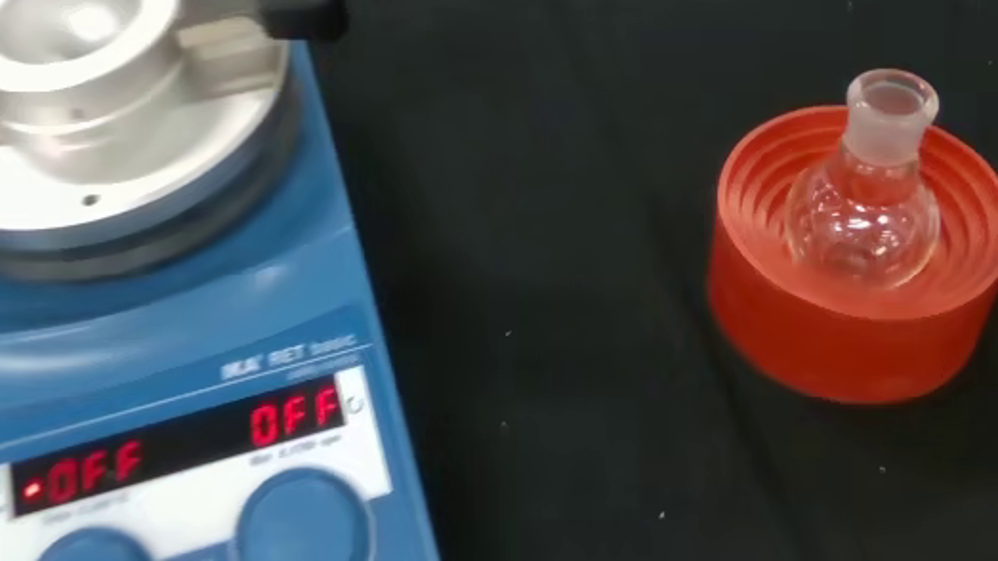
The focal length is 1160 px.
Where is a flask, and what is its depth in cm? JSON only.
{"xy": [867, 208], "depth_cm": 38.2}
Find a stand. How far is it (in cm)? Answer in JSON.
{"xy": [853, 323], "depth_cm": 36.8}
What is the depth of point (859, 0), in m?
0.543
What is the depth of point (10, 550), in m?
0.342
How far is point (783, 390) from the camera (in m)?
0.404
